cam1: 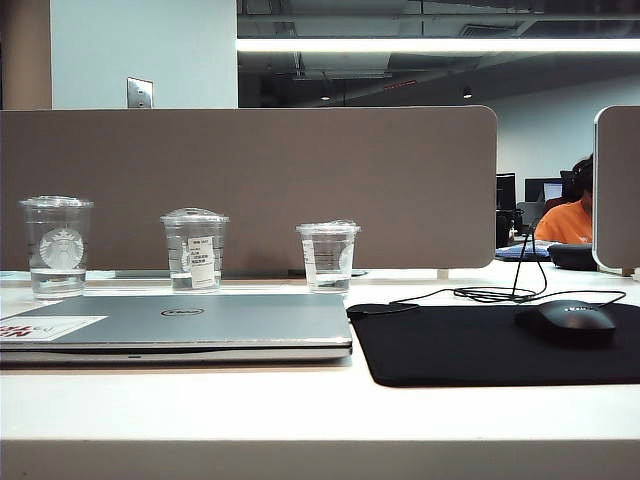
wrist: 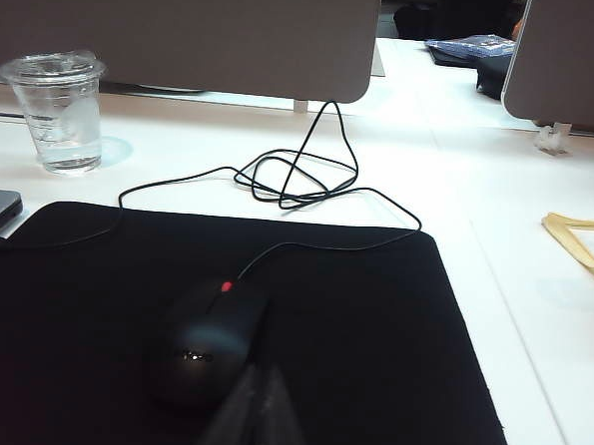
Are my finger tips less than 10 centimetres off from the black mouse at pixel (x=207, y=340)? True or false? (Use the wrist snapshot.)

false

